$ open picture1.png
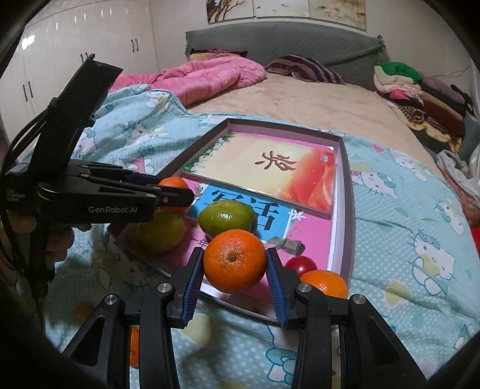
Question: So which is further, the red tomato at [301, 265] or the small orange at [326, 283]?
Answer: red tomato

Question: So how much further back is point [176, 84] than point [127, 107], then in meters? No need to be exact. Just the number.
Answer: 0.11

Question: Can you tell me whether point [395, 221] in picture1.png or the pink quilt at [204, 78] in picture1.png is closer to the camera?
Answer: point [395, 221] in picture1.png

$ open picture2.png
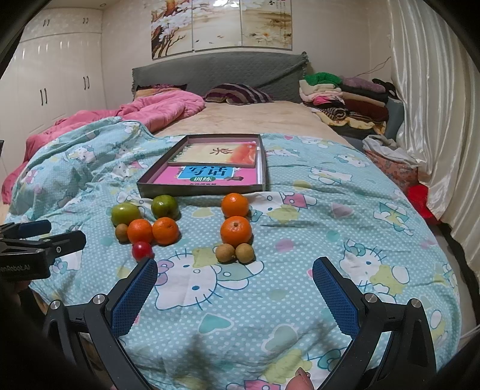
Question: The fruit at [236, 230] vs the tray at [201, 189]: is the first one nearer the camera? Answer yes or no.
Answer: Yes

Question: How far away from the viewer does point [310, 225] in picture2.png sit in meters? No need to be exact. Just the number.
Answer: 0.24

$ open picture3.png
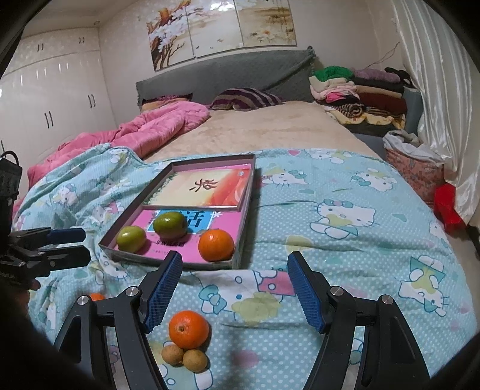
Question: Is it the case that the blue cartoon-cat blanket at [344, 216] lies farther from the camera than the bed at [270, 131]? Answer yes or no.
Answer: No

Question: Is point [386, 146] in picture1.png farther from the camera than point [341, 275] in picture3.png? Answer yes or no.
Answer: Yes

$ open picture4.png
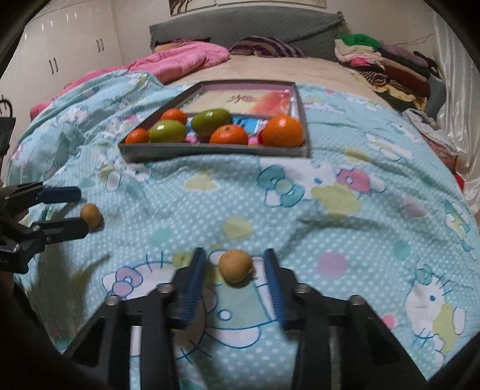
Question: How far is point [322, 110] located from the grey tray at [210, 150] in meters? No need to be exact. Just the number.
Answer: 0.25

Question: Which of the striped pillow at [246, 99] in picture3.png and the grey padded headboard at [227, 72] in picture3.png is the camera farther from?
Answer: grey padded headboard

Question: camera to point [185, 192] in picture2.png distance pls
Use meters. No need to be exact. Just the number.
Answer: 0.29

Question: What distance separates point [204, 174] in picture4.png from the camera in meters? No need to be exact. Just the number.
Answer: 0.18

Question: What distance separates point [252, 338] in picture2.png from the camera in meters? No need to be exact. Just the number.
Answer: 0.13

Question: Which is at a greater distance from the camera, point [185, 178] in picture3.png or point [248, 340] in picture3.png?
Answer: point [185, 178] in picture3.png

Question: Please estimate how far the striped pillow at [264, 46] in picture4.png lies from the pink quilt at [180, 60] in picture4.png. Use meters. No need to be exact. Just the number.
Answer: 0.80

